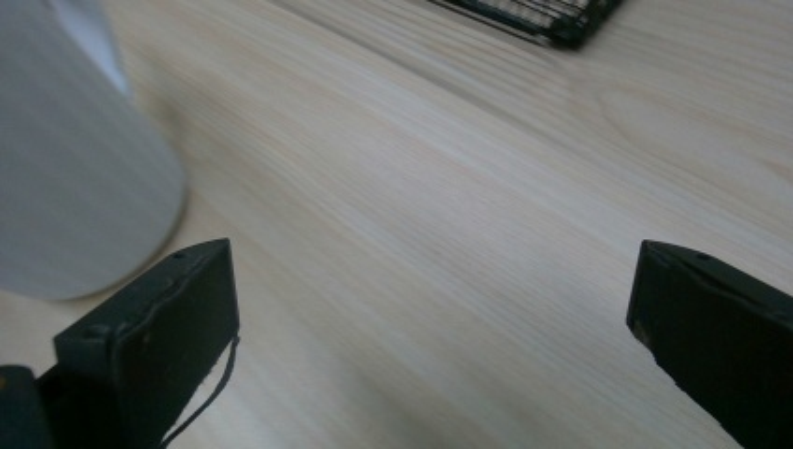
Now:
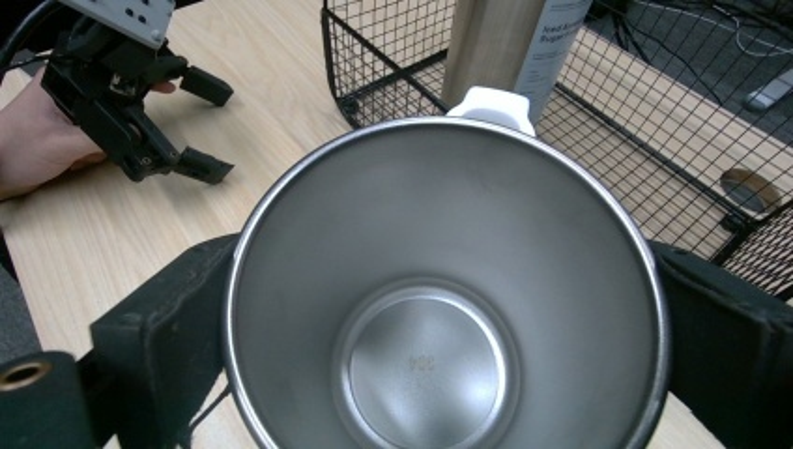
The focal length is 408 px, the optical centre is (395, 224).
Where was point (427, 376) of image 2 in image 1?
out of view
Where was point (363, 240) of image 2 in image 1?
out of view
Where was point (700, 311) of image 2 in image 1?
on the gripper
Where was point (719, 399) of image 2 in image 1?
on the gripper
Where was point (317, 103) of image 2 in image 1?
out of view
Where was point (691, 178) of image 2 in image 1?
out of view
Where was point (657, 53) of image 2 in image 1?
out of view
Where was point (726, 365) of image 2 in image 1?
on the gripper
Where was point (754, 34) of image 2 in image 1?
out of view
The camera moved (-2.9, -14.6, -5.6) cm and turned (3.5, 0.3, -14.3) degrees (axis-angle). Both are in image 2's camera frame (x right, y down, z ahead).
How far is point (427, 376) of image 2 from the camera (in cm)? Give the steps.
Match in image 1: out of view, so can't triangulate
Depth ≈ 10.5 cm
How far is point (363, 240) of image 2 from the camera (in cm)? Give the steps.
Match in image 1: out of view, so can't triangulate
Depth ≈ 10.2 cm
